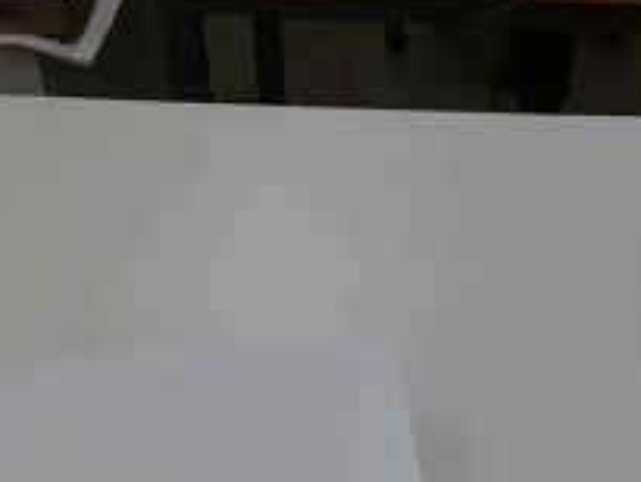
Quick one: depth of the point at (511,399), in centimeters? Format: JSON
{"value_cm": 53.7}

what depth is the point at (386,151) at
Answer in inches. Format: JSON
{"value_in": 28.3}

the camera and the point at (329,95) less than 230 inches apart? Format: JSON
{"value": true}

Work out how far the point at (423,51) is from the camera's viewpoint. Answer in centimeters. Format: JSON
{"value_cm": 258.6}

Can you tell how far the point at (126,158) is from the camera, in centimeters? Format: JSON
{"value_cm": 72.2}

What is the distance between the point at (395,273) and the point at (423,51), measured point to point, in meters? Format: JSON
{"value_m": 2.053}

